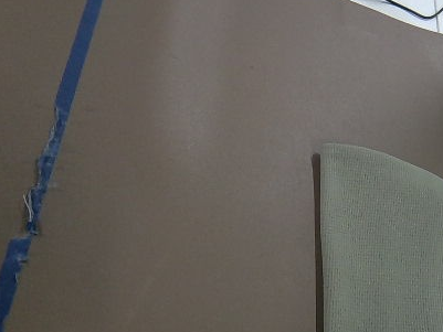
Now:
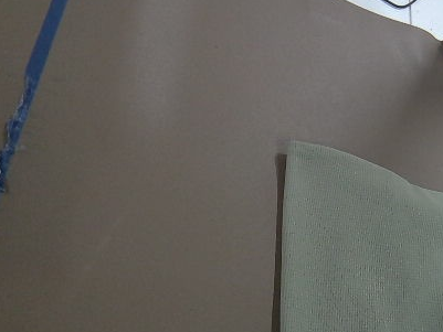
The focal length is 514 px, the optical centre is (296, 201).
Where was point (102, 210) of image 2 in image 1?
[142, 249]
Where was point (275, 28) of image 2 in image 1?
[311, 44]
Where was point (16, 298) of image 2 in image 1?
out of view
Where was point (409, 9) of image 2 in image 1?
[436, 19]
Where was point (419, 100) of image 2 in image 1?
out of view
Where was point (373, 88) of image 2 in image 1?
[416, 104]
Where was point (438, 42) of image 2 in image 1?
out of view
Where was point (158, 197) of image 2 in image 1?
[201, 233]
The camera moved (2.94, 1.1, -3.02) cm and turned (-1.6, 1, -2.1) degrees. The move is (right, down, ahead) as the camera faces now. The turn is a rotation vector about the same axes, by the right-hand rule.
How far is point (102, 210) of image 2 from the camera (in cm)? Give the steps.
Same point in image 1: (142, 249)
Lens distortion: small
Corrected for the turn = (142, 249) rotated by (1.6, -1, 2.1) degrees = (131, 229)
Shift in x = 131 - 102 = 29 px
Pixels from centre = 131 - 296 = -165 px
Depth = (focal length * move right - pixels from centre * move ahead) / shift = (514 * 2.94 - (-165) * (-3.02)) / 29 = (1511.16 - 498.3) / 29 = 1012.86 / 29 = 34.9 cm
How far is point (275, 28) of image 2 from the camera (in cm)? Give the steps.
Same point in image 1: (311, 44)
Lens distortion: small
Corrected for the turn = (311, 44) rotated by (1.6, -1, 2.1) degrees = (308, 29)
Shift in x = 308 - 275 = 33 px
Pixels from centre = 308 - 296 = 12 px
Depth = (focal length * move right - pixels from centre * move ahead) / shift = (514 * 2.94 - 12 * (-3.02)) / 33 = (1511.16 - (-36.24)) / 33 = 1547.4 / 33 = 46.9 cm
